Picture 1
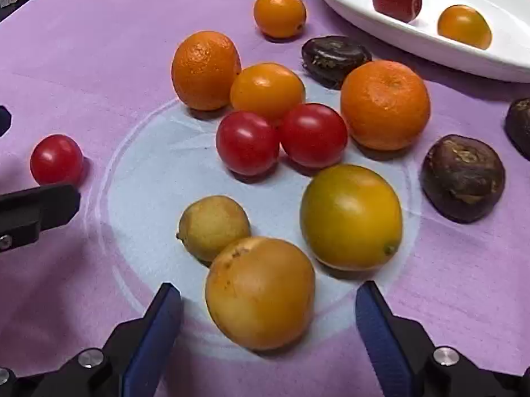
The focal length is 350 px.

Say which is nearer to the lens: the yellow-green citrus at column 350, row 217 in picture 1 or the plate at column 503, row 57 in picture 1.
the yellow-green citrus
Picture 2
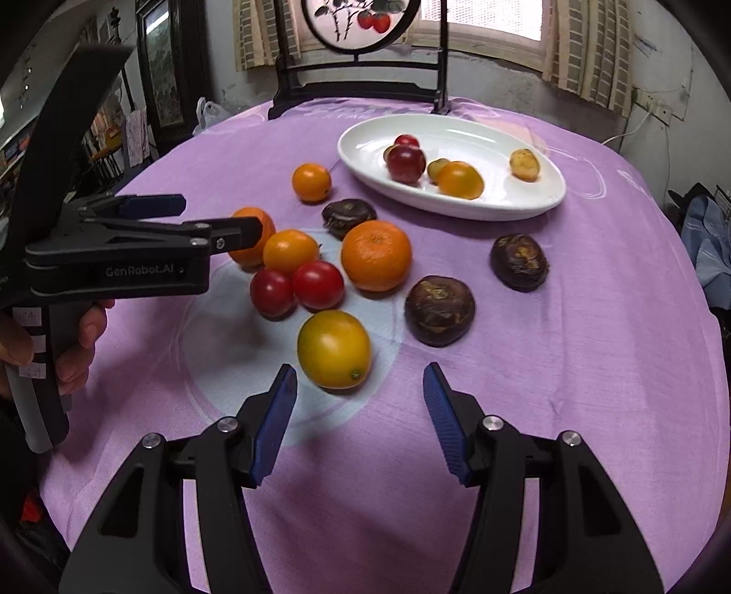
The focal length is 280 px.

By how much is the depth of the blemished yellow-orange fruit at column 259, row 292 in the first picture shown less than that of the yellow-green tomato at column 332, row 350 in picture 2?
0.027 m
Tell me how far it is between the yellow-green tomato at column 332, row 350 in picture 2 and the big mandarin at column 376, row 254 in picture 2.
about 0.065 m
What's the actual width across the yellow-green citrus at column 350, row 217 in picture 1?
about 0.036 m
